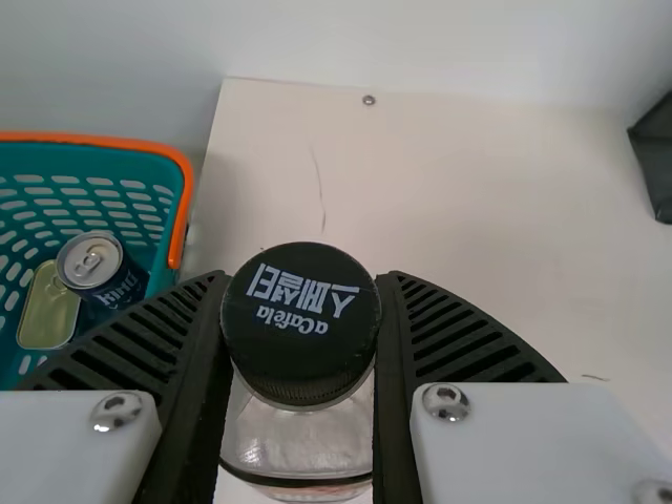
<question>distance camera the spot at column 326, row 44
Tell me briefly.</question>
<answer>About 17.2 inches.</answer>
<question>Now determine: the spot at column 610, row 142 or the spot at column 245, row 207, which is farther from the camera? Answer in a sentence.</question>
<answer>It would be the spot at column 610, row 142.</answer>
<question>What distance is the spot at column 173, row 226 from the camera at? Answer in a sentence.</question>
<answer>It's roughly 12.4 inches from the lens.</answer>
<question>Quick one: depth of the spot at column 200, row 92? Tell me briefly.</question>
<answer>Somewhere near 19.5 inches.</answer>
<question>Say the depth of the spot at column 142, row 338. Answer in a sentence.</question>
<answer>It's 3.6 inches away.</answer>
<question>How far away from the viewer does the spot at column 308, row 139 sit? Tell me briefly.</question>
<answer>17.6 inches, roughly.</answer>
